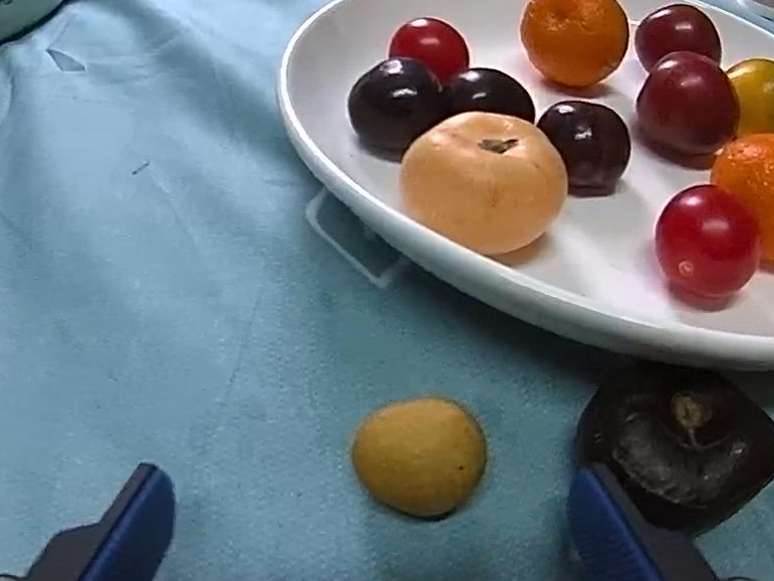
Rotate the picture so its left edge becomes the top. Is the small yellow fruit at (417,457) now below or above the dark flat fruit at (681,447)?
1) below
2) above
2
Drag the dark flat fruit at (681,447) horizontally toward the nearest side edge of the frame. Which of its sides is at the back, left or right?
1) left
2) right
1
